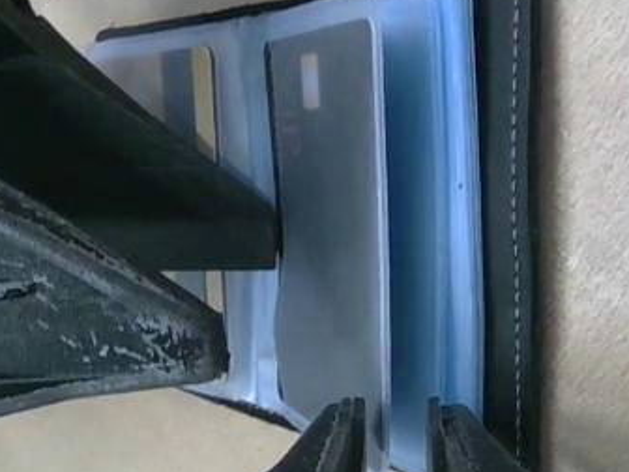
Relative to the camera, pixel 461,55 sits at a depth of 14.5 centimetres.
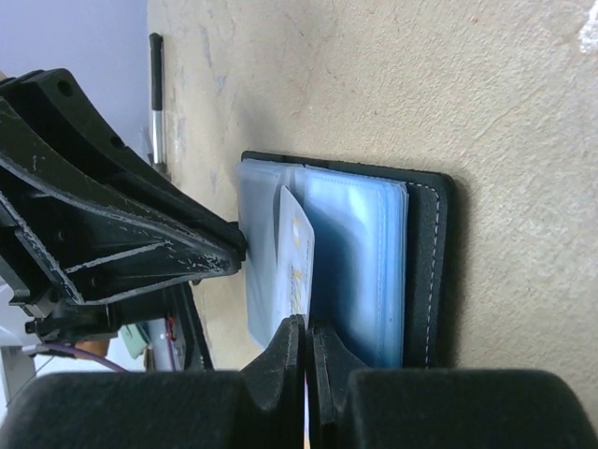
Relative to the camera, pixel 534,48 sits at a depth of 7.8 centimetres.
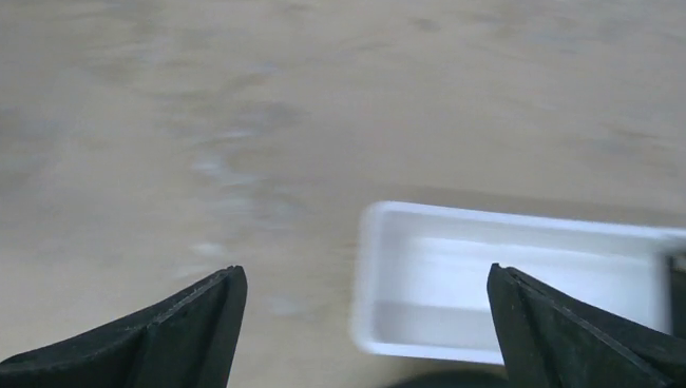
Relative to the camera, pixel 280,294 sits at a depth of 36.0 centimetres.
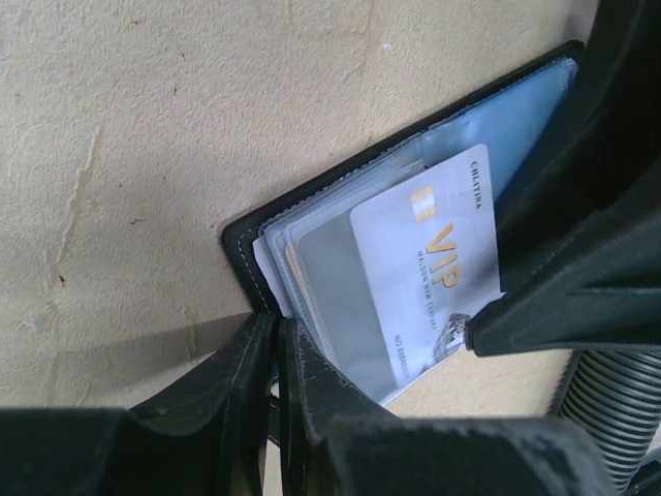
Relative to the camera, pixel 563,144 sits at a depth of 16.5 centimetres.
